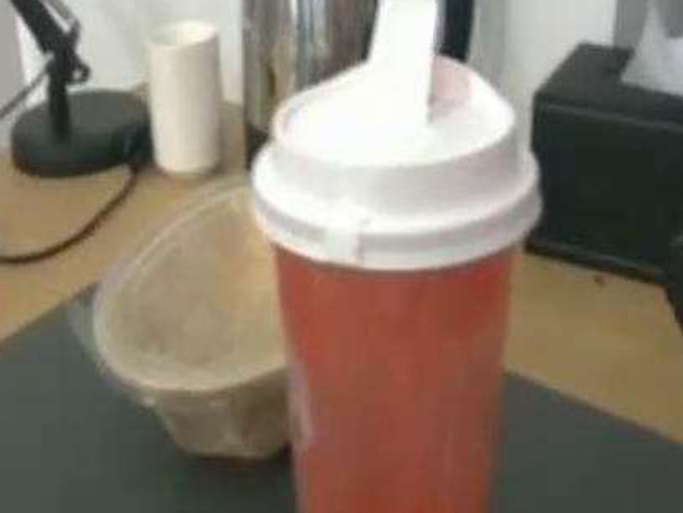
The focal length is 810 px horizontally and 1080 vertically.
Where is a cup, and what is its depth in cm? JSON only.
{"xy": [185, 49], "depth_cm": 72.7}
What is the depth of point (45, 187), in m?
0.784
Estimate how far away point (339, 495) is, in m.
0.263
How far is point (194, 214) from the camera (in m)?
0.530
